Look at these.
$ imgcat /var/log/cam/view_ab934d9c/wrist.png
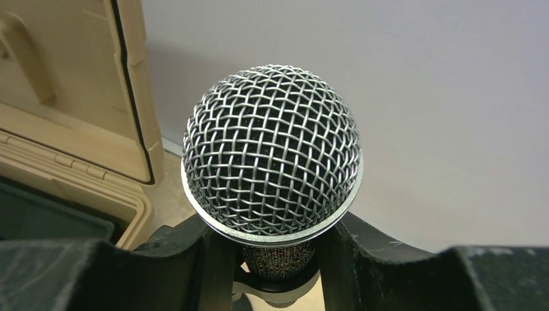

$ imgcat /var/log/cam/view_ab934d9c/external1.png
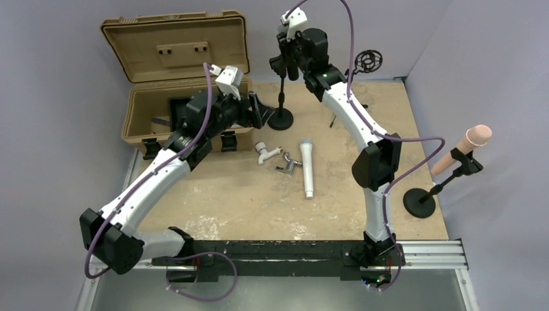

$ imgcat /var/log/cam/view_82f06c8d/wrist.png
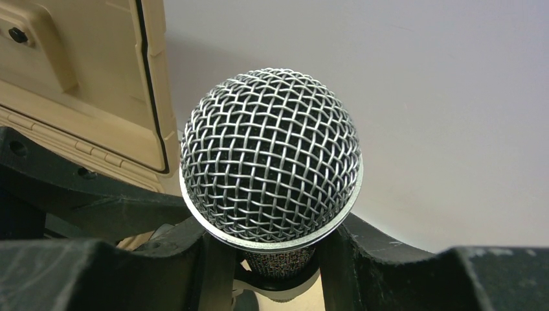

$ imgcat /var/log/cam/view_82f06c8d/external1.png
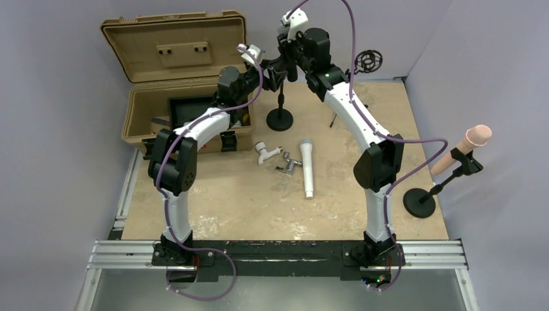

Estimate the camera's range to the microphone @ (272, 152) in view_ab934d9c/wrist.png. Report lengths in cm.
The camera is 7.6 cm from the microphone @ (272, 152) in view_ab934d9c/wrist.png.
